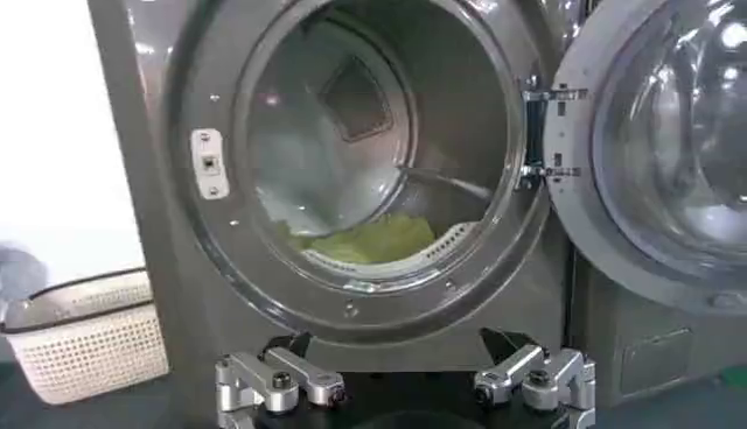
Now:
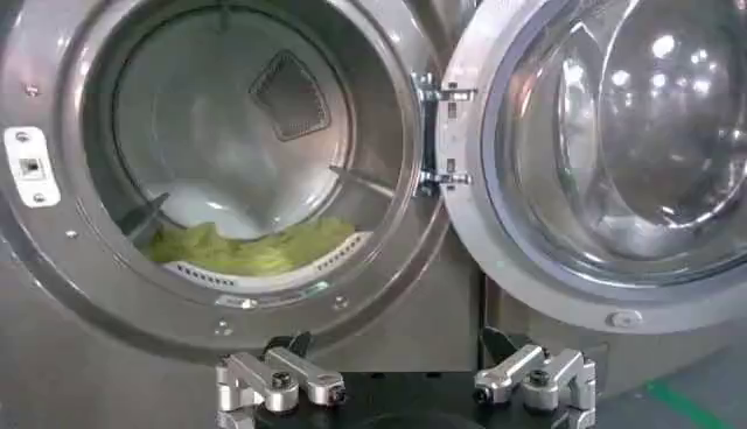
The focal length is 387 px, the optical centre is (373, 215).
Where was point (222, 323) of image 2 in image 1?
[349, 306]
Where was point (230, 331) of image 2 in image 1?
[356, 313]
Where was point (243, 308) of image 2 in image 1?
[367, 292]
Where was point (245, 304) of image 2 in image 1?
[369, 288]
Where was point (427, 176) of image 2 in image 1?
[529, 170]
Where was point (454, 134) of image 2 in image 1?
[562, 131]
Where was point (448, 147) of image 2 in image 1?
[556, 143]
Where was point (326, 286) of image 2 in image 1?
[437, 272]
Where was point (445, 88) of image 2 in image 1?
[555, 88]
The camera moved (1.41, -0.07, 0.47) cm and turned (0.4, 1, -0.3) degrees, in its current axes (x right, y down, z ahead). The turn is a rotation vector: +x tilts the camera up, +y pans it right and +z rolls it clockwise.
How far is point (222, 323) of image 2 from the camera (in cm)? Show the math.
In image 1: (349, 306)
Lens distortion: small
Corrected for the turn = (349, 306) rotated by (-0.4, -1, 0.3) degrees = (342, 309)
Shift in x = 342 − 222 = 120 px
Pixels from centre = 342 − 373 = -31 px
Depth = (focal length × move right − pixels from centre × move ahead) ÷ shift = (387 × 1.41 − (-31) × 0.47) ÷ 120 = (545.67 − (-14.57)) ÷ 120 = 560.24 ÷ 120 = 4.7 cm
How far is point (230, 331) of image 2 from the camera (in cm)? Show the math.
In image 1: (356, 313)
Lens distortion: small
Corrected for the turn = (356, 313) rotated by (-0.4, -1, 0.3) degrees = (349, 316)
Shift in x = 349 − 230 = 119 px
Pixels from centre = 349 − 373 = -24 px
Depth = (focal length × move right − pixels from centre × move ahead) ÷ shift = (387 × 1.41 − (-24) × 0.47) ÷ 119 = (545.67 − (-11.28)) ÷ 119 = 556.95 ÷ 119 = 4.7 cm
